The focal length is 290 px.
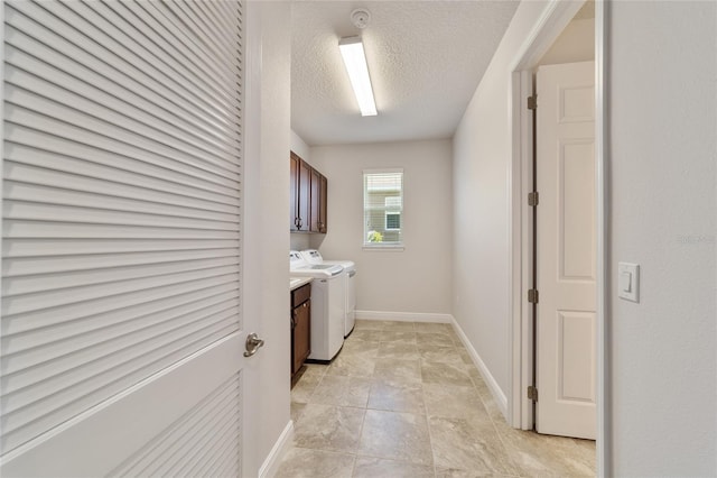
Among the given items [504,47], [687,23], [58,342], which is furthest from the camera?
[504,47]

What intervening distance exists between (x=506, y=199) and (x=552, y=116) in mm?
550

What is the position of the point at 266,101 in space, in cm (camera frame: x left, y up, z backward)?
(44, 65, -136)

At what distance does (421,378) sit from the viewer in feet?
8.21

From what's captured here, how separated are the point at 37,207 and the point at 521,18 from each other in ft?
7.91

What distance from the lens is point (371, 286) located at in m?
4.37

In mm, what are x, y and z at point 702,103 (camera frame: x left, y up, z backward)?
(-826, 324, -684)

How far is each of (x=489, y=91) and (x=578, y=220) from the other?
1.37 meters

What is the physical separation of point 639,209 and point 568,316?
1112 millimetres

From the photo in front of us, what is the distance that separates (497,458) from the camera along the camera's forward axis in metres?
1.58

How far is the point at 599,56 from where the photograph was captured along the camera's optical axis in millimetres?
1013

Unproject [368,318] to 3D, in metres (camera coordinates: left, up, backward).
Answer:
(-0.15, -1.21, -4.36)

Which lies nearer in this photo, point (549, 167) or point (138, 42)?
point (138, 42)

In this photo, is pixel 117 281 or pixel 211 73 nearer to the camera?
pixel 117 281

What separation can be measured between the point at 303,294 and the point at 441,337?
1986 mm

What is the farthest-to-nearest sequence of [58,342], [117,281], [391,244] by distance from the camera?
[391,244], [117,281], [58,342]

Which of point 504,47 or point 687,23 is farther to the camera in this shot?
point 504,47

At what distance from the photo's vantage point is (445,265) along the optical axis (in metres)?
4.23

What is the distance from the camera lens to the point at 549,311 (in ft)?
5.76

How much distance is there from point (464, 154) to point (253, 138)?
293cm

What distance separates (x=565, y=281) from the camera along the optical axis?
174cm

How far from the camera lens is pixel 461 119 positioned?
3.49 metres

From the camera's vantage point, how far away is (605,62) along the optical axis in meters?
0.99
